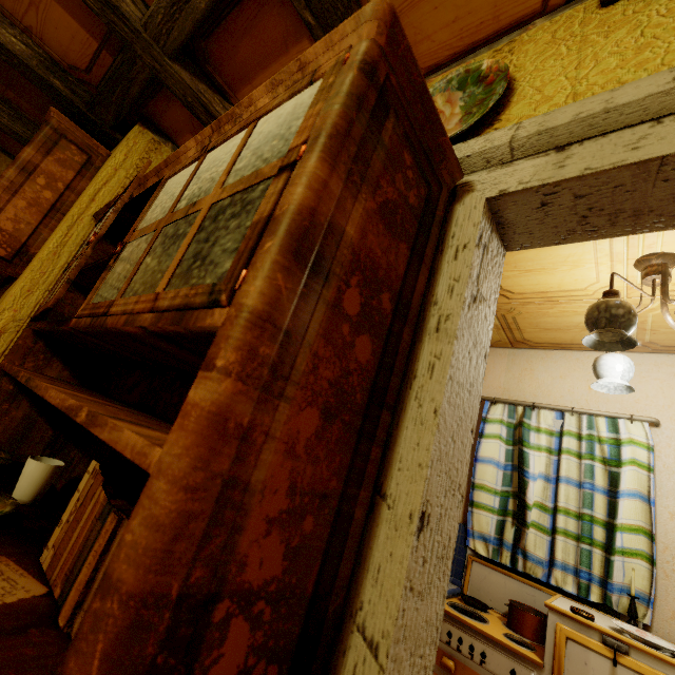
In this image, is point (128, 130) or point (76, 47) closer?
point (76, 47)

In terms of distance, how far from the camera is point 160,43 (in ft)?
4.87

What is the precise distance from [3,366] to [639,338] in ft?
12.6

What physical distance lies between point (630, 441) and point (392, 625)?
272 cm

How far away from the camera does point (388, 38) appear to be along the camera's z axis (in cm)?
66

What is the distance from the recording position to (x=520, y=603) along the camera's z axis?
93.0 inches

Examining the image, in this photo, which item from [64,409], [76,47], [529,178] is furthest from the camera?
[76,47]

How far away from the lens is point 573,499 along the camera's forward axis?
8.20ft

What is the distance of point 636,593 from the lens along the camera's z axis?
82.8 inches

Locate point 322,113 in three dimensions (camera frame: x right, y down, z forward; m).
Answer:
(-0.03, -0.40, 0.61)

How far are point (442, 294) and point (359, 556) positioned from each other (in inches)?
22.8

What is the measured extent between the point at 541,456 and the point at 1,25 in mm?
4291

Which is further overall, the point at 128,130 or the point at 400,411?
the point at 128,130

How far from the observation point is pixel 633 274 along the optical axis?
6.55ft

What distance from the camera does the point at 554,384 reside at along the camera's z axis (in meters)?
2.96

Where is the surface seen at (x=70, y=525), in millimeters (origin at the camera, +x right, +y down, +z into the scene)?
(-663, 467, 837)

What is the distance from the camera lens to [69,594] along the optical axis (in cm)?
71

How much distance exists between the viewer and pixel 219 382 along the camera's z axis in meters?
0.42

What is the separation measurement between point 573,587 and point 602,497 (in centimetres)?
64

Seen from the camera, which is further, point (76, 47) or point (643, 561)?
point (643, 561)

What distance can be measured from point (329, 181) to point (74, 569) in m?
0.96

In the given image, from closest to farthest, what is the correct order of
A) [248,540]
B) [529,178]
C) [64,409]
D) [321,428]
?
1. [248,540]
2. [321,428]
3. [64,409]
4. [529,178]

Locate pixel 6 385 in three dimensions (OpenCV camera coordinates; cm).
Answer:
(-151, 22, 154)
